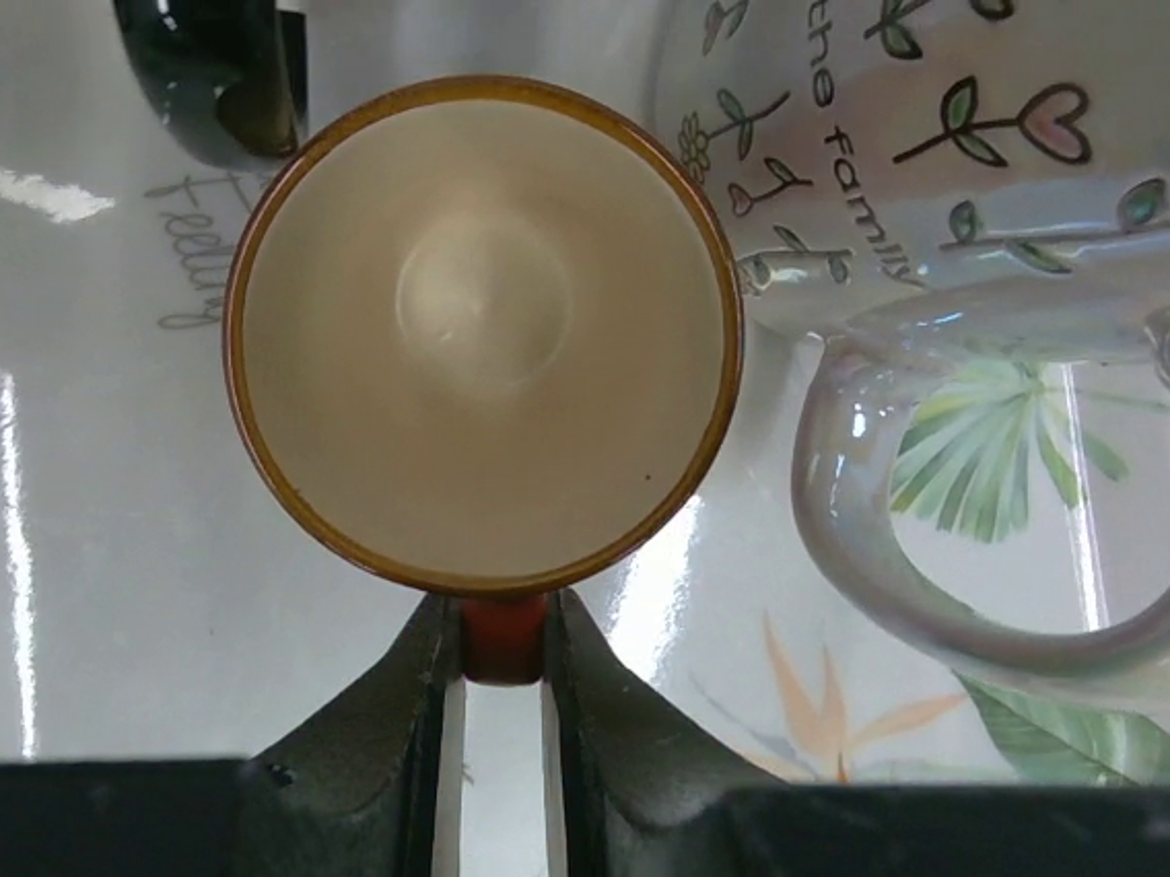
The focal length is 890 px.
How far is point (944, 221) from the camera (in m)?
0.100
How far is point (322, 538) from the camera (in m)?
0.115
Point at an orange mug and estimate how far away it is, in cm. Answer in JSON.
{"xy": [483, 330], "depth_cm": 12.3}
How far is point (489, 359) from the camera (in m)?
0.124
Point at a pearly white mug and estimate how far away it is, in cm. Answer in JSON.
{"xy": [1018, 186], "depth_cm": 8.8}
